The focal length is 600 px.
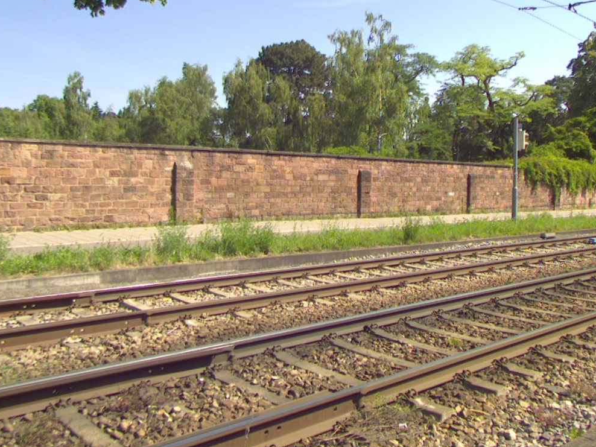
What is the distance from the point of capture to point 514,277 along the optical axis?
995cm

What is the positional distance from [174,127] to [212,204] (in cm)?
5203

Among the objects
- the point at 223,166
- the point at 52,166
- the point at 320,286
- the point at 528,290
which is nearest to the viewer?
the point at 320,286

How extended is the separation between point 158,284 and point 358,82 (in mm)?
37755

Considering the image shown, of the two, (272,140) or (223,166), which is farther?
(272,140)

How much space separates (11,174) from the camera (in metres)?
13.0

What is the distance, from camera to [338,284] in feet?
27.4

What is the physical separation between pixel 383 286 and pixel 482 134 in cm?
4879

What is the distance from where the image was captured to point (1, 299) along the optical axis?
23.8 feet

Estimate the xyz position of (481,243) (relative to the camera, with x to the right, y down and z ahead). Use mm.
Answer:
(4433, 449, 14707)

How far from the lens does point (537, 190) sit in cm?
2948

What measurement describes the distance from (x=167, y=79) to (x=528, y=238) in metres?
56.1

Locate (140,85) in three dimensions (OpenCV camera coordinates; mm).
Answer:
(-18178, -15259, 67564)

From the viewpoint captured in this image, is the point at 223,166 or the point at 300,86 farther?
the point at 300,86

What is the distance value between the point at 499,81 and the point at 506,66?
7099 millimetres

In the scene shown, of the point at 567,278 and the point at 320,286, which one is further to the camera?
the point at 567,278

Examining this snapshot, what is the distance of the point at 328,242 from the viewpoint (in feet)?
38.7

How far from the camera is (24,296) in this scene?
6.93 metres

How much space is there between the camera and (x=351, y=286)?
8.54 meters

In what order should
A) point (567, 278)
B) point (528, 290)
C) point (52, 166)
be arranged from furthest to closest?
1. point (52, 166)
2. point (567, 278)
3. point (528, 290)

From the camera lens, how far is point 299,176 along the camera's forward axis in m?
18.9

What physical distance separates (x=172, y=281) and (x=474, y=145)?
5171 centimetres

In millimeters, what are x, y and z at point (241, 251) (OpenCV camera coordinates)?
(-1007, 470, 10572)
